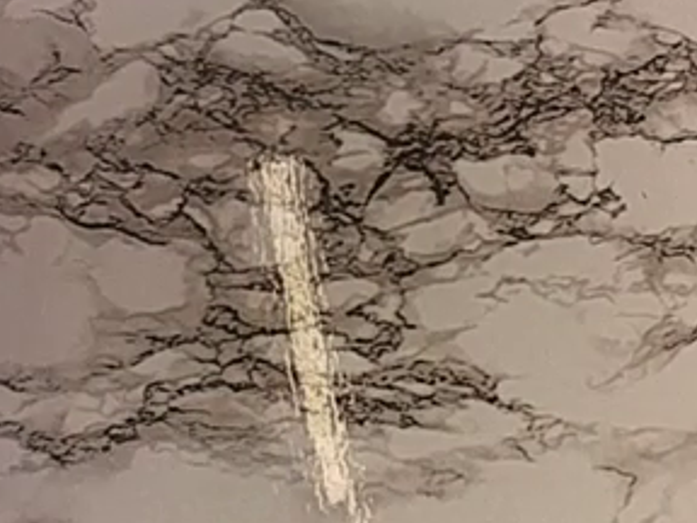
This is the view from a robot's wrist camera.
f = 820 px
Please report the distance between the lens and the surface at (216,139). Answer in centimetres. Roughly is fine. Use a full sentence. The surface at (216,139) lies at roughly 28 centimetres from the camera.
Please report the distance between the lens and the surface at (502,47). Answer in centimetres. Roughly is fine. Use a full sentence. The surface at (502,47) lies at roughly 31 centimetres from the camera.
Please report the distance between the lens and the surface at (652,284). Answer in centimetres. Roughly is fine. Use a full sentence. The surface at (652,284) lies at roughly 30 centimetres from the camera.
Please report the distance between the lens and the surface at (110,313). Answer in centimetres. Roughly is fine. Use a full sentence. The surface at (110,313) lies at roughly 26 centimetres from the camera.
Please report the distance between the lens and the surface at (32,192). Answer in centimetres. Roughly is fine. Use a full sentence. The surface at (32,192) lies at roughly 26 centimetres from the camera.
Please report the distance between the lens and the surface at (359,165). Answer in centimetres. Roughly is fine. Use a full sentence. The surface at (359,165) lies at roughly 29 centimetres from the camera.
